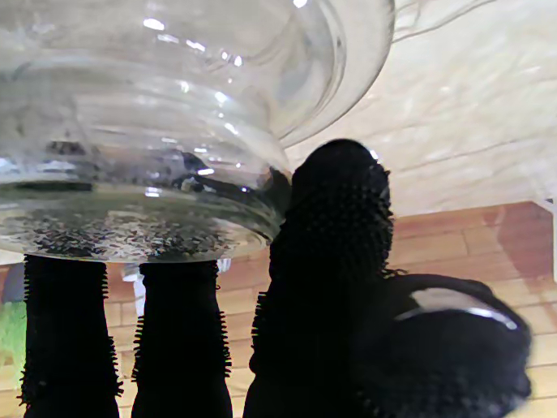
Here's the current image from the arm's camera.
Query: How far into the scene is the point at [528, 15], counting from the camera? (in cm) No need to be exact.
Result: Around 18 centimetres
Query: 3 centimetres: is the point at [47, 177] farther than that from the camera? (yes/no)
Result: Yes
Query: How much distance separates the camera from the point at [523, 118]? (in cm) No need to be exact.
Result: Around 27 centimetres
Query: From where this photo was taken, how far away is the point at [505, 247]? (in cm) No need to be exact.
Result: Around 48 centimetres
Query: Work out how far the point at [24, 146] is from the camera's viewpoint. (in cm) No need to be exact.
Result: Around 6 centimetres
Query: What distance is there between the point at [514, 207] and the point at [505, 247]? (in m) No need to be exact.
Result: Around 0.04 metres
